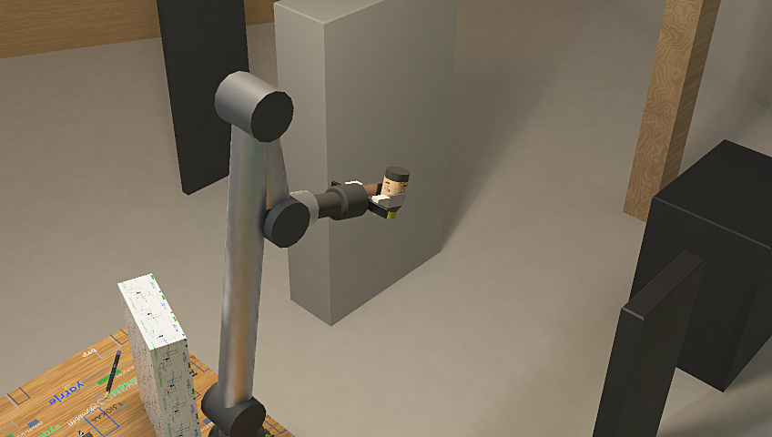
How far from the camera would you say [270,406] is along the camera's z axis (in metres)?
2.600

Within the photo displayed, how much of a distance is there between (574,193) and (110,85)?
86.57 inches

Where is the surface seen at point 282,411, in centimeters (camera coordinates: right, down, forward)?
(-29.7, 55.3, 258.7)

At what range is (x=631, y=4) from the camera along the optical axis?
4942mm

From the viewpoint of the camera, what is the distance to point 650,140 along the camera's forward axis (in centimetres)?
320.9

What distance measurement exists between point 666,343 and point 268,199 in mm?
1198

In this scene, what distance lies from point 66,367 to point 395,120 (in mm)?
1259

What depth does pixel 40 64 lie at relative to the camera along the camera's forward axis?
14.329ft

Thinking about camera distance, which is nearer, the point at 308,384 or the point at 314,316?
the point at 308,384

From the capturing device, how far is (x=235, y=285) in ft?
4.610

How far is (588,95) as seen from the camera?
165.62 inches

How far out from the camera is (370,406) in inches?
102.65

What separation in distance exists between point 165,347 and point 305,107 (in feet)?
3.841

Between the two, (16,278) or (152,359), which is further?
(16,278)

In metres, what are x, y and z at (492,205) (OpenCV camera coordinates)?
(0.410, -0.051, 3.454)

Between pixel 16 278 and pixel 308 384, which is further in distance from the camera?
pixel 16 278

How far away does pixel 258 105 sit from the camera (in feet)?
4.062

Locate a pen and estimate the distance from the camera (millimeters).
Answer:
[112,373], 1756 millimeters
